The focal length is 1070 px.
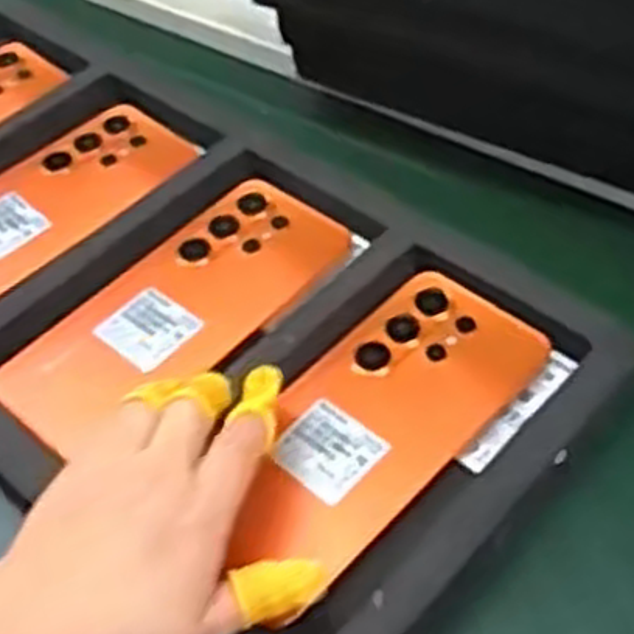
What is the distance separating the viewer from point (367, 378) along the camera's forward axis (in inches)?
18.33

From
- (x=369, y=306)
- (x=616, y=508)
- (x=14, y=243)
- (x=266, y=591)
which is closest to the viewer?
(x=266, y=591)

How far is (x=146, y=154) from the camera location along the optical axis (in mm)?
587

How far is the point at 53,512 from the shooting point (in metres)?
0.38

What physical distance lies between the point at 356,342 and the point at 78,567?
0.17 m

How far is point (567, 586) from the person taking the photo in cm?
42.5

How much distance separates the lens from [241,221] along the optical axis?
0.54 meters

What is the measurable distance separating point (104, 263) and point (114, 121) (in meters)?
0.11

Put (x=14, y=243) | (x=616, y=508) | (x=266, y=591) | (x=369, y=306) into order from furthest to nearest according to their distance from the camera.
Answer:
1. (x=14, y=243)
2. (x=369, y=306)
3. (x=616, y=508)
4. (x=266, y=591)

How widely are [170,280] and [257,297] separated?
0.05m

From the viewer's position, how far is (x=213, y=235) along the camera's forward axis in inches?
21.04

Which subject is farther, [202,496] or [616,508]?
[616,508]

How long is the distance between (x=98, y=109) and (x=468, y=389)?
11.51 inches

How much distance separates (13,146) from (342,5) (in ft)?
0.67

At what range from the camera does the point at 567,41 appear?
46.5 cm

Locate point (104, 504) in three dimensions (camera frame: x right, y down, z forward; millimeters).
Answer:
(-72, 63, 377)

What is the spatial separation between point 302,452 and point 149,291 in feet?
0.41

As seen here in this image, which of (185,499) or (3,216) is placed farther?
(3,216)

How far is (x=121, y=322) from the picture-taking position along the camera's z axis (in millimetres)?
507

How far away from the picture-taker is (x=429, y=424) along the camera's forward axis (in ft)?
1.46

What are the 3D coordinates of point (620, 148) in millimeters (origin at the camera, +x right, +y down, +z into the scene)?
(146, -81, 498)

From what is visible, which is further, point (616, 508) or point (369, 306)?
point (369, 306)

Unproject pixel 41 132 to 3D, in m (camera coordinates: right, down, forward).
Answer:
(-0.156, -0.105, 0.607)
